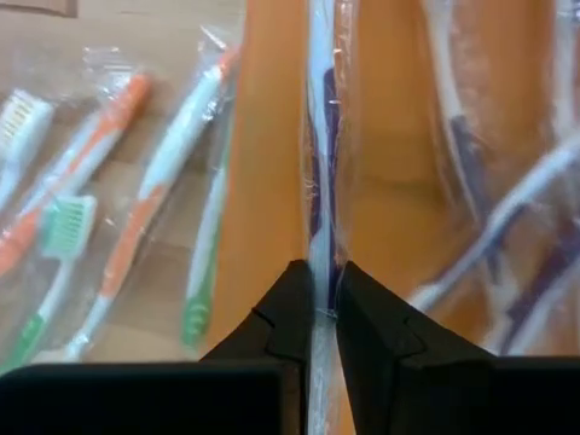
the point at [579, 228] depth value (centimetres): 11
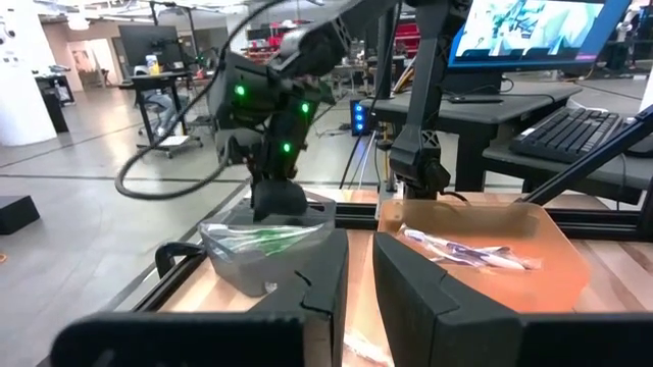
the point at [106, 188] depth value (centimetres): 328
